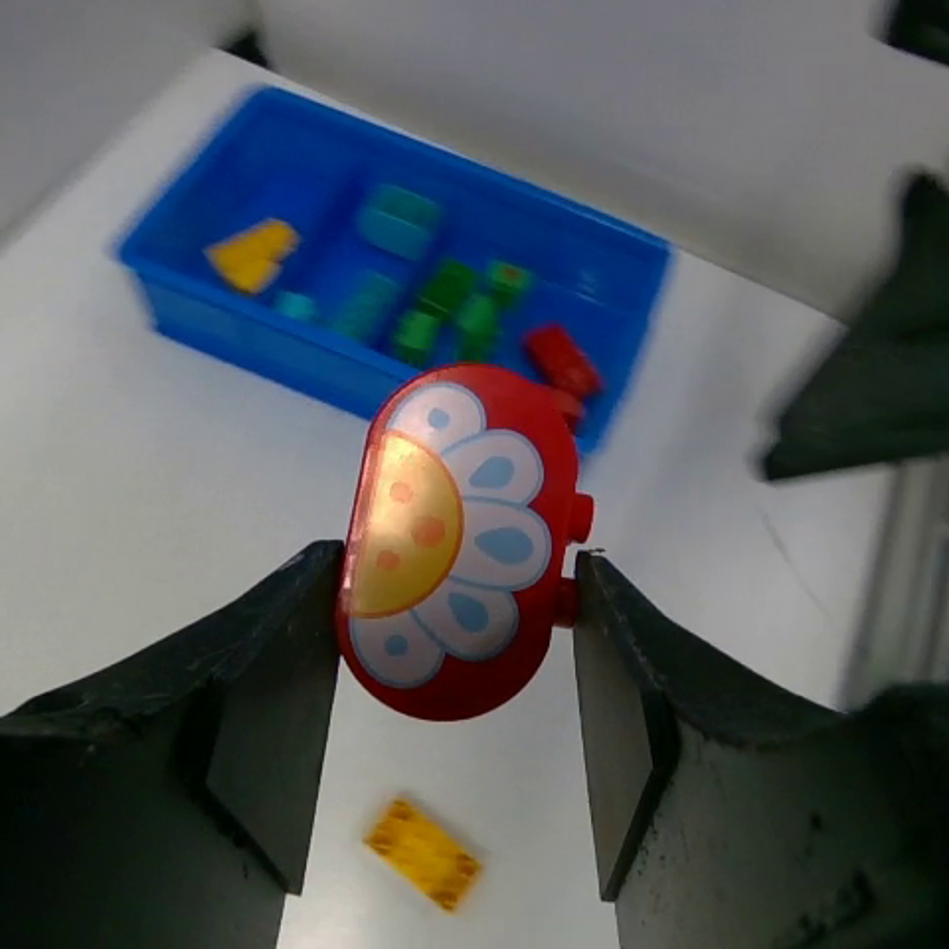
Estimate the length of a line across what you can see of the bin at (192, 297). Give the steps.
Physical span ≈ 34.8 cm
Opposite edges: (160, 190), (632, 374)
Span in the image = √((632 − 160)² + (374 − 190)²) = 507 px
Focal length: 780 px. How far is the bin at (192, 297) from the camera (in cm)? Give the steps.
Distance from the camera = focal length × physical span / span in the image = 780 × 34.8 / 507 = 53.5 cm
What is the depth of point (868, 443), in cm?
17.8
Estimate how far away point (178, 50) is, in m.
0.681
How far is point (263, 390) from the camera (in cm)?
56.8
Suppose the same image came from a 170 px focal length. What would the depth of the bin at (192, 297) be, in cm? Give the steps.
Distance from the camera = focal length × physical span / span in the image = 170 × 34.8 / 507 = 11.7 cm
